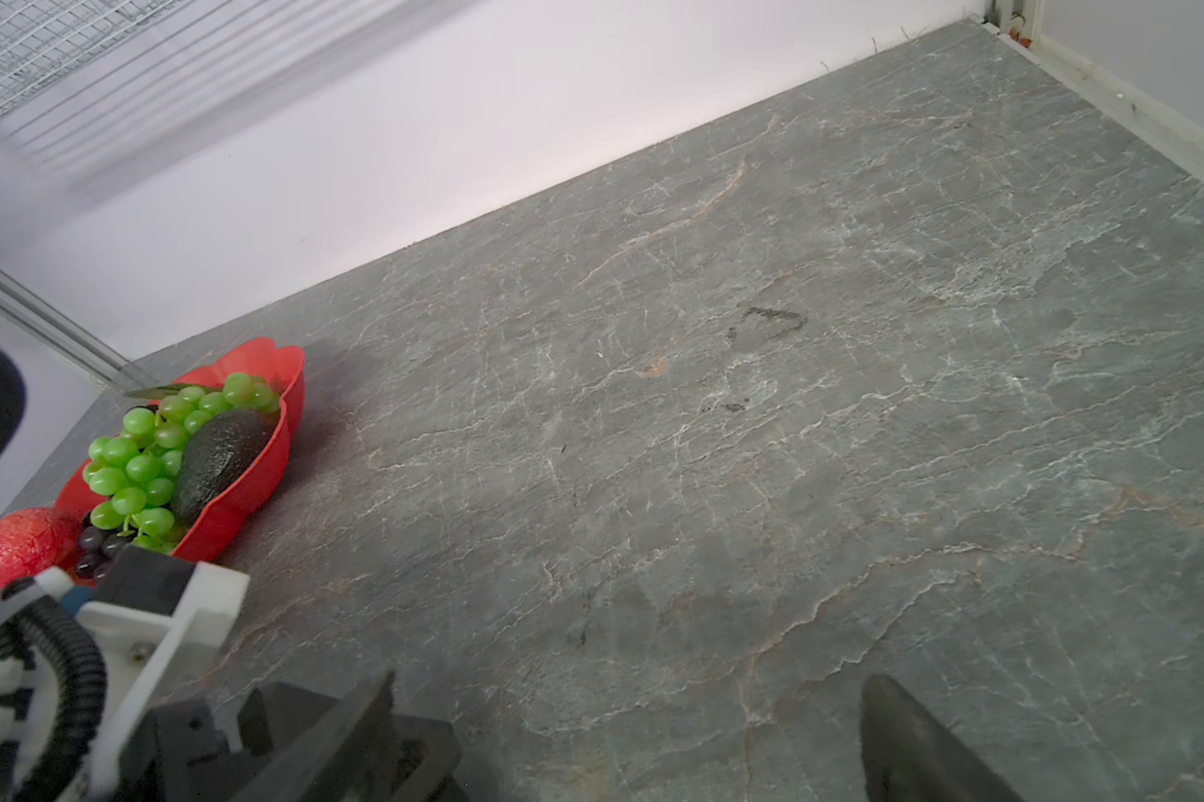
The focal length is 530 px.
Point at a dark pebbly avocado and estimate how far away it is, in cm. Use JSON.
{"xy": [232, 439], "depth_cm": 38.5}
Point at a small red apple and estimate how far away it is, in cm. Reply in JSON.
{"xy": [27, 544], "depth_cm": 36.9}
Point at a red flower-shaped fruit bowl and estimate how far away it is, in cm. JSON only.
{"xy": [258, 357], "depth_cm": 48.6}
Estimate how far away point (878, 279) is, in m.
0.320
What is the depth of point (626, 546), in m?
0.274
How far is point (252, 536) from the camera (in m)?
0.397
